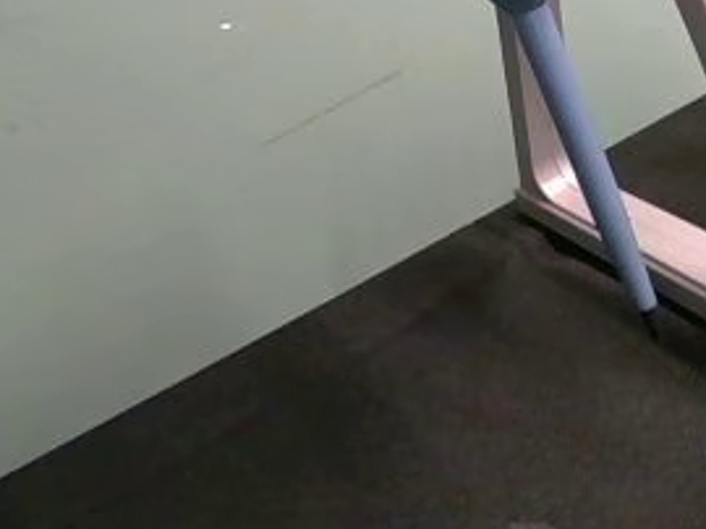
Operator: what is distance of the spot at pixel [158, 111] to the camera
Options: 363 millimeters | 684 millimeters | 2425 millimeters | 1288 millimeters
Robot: 684 millimeters
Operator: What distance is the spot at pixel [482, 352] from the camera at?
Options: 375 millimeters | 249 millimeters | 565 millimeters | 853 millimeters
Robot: 375 millimeters
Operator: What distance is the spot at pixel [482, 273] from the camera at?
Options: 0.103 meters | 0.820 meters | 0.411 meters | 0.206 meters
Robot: 0.411 meters
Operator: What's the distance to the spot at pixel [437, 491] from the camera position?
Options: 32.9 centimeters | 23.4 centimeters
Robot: 32.9 centimeters
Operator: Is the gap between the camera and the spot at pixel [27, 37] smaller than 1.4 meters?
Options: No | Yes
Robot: Yes
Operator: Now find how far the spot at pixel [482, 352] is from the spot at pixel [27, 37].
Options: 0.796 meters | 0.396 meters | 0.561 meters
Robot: 0.396 meters
